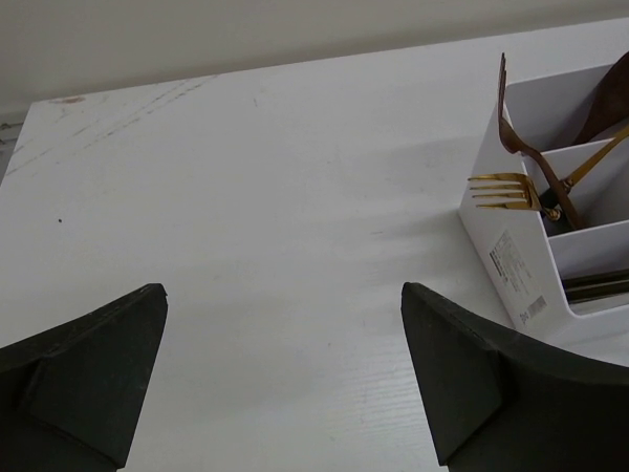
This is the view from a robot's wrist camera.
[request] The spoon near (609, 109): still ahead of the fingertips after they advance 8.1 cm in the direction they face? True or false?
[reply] true
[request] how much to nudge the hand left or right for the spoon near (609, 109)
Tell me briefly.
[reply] Relative to the jaws, the side-to-side position of the spoon near (609, 109) is 22.3 cm right.
